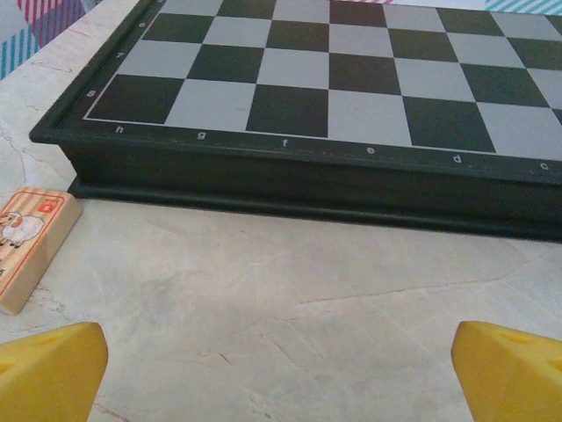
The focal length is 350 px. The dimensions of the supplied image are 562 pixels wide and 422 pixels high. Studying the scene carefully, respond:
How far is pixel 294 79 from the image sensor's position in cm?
19.2

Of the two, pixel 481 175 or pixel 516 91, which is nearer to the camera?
pixel 481 175

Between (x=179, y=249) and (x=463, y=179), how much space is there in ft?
0.45

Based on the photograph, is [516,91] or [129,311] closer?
[129,311]

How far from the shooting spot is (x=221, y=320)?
5.90 inches

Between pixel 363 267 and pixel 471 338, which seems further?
pixel 363 267

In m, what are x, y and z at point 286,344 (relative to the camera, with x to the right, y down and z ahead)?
(0.004, 0.055, 0.144)

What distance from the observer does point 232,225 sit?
18.1 cm

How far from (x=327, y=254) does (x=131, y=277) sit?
9.5 cm

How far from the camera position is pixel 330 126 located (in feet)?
0.55

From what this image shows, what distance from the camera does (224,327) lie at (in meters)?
0.15

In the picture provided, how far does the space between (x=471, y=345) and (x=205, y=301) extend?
107 millimetres

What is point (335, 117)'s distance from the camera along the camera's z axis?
173 millimetres

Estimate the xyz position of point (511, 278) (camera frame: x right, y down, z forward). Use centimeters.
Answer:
(11.4, 3.2, 16.6)

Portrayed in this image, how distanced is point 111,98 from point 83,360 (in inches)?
5.49

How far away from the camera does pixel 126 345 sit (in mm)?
142

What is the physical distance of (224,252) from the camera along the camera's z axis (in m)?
0.17

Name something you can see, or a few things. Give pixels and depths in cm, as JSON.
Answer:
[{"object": "small wooden block", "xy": [31, 245], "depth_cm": 15.4}]
